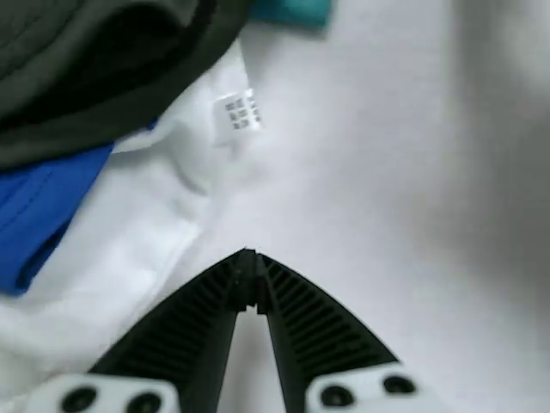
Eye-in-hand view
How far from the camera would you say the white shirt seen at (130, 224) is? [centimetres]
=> 15.2 centimetres
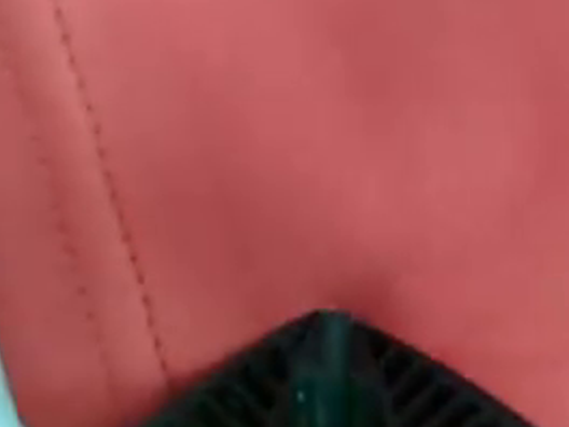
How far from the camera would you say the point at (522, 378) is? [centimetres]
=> 12.8 centimetres
